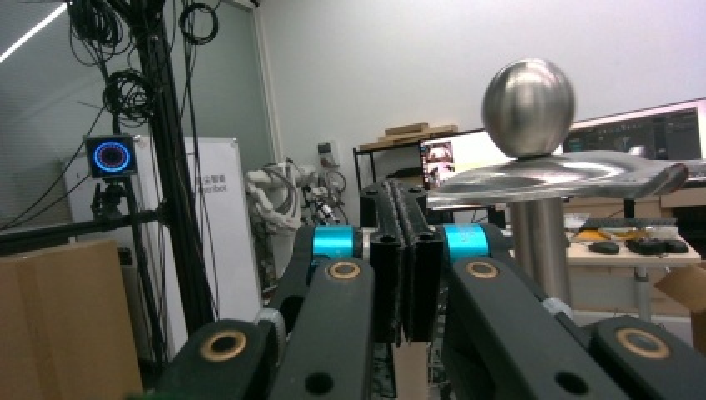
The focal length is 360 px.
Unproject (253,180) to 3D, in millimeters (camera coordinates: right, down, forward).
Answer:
(-771, -144, 2818)

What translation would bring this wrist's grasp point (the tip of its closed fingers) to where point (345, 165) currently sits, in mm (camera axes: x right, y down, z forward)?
(-81, -322, 3305)

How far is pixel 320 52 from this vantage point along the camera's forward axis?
339.4 cm

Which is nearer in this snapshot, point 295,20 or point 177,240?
point 177,240

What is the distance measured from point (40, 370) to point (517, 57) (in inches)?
127.61

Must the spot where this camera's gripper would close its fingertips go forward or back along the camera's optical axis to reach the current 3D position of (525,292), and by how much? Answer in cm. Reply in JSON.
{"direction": "back", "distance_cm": 4.9}

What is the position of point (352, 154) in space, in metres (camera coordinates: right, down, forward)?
(-0.009, -0.419, 3.366)

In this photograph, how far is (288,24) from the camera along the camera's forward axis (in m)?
3.52

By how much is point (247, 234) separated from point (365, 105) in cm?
154.7

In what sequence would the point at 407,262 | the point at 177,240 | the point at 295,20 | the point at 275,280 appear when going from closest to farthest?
1. the point at 407,262
2. the point at 177,240
3. the point at 275,280
4. the point at 295,20

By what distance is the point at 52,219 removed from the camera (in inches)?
85.30

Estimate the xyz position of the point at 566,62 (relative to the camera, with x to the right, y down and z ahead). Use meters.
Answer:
(1.480, -0.947, 2.489)

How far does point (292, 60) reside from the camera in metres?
3.55

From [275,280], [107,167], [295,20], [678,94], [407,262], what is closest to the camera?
[407,262]

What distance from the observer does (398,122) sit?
3123mm

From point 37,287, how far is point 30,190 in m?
1.07

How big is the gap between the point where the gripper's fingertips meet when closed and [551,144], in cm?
6.7

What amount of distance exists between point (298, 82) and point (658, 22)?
2.75 m

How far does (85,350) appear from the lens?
63.94 inches

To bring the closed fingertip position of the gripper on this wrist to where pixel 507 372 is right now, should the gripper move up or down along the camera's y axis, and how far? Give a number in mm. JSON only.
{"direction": "down", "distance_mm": 18}

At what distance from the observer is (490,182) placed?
125mm

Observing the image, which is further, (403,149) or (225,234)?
(403,149)

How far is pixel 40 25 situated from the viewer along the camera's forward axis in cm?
238.6

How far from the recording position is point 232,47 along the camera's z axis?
346.6 cm

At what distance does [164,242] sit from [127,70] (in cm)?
62.9

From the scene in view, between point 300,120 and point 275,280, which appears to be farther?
point 300,120

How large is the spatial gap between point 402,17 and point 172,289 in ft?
8.78
